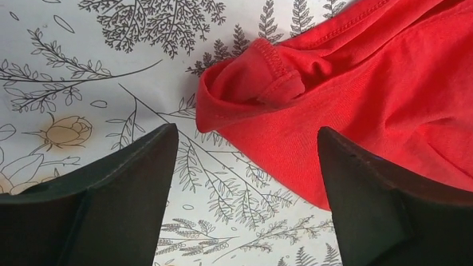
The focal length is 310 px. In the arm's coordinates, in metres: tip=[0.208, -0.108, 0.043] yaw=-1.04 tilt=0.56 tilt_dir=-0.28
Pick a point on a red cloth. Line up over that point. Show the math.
Red cloth: pixel (407, 72)
Spot straight below the gripper: (225, 105)
Gap right in the image ≈ 0.115 m
Gap up in the image ≈ 0.006 m
Image right, in the arm's axes = (cos(yaw), sin(yaw)) = (cos(-1.04), sin(-1.04)) = (0.506, -0.862)
Image up, in the arm's axes = (-sin(yaw), cos(yaw)) = (0.862, 0.506)
Move = gap right * image right + gap up * image up = 0.115 * (0.506, -0.862) + 0.006 * (0.862, 0.506) = (0.063, -0.096) m
Goal = tip + move = (0.208, -0.108) + (0.063, -0.096) = (0.271, -0.204) m
Length of the move = sqrt(0.063^2 + (-0.096)^2) = 0.115 m
Lined up already (within 0.02 m)? 0.115 >= 0.02, so no
